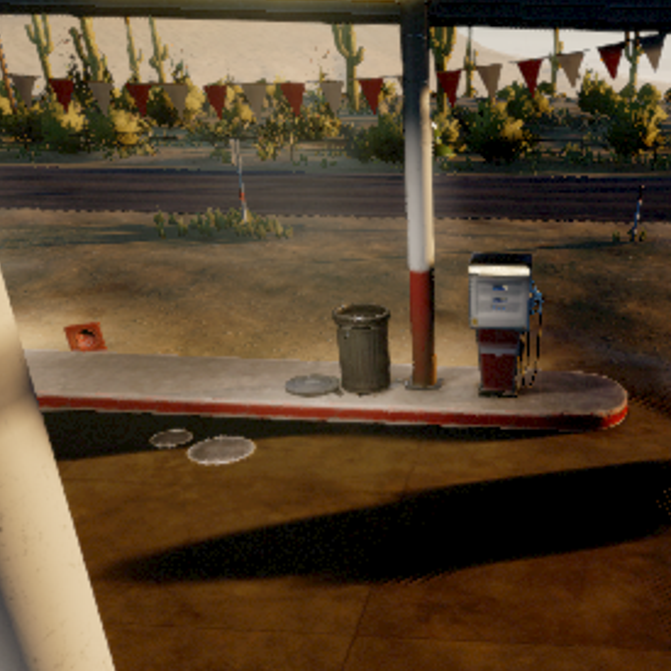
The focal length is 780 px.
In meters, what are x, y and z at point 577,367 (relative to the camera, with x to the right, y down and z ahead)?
(3.32, 0.42, 10.48)

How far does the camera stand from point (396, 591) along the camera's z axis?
5.83 m

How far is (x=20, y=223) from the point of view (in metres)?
20.6

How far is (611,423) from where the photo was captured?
8.47m

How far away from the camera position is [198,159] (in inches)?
1290

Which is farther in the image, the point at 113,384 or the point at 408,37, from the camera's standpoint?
the point at 113,384

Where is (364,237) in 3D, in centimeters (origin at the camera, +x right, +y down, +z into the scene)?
(77, -193, 1780)

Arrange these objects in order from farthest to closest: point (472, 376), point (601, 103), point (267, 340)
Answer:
point (601, 103) > point (267, 340) > point (472, 376)

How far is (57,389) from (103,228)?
10354 millimetres

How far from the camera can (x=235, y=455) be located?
8.43 meters

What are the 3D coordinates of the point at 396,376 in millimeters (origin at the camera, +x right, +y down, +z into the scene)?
(789, 551, 9859)

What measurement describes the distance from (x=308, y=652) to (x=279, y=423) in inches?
162

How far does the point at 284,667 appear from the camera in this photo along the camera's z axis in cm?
515

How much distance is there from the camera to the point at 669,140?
34.5 meters

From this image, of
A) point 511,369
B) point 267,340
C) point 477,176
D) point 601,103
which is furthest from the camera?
point 601,103

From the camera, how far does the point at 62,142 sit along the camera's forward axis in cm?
3406

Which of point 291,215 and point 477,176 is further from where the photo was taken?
point 477,176

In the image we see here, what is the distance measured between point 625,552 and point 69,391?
6695 mm

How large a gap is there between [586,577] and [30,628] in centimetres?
483

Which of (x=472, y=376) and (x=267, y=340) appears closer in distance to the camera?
(x=472, y=376)

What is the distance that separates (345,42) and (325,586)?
197ft

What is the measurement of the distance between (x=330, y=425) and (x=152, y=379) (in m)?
2.42

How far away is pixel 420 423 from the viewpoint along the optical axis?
29.2 ft
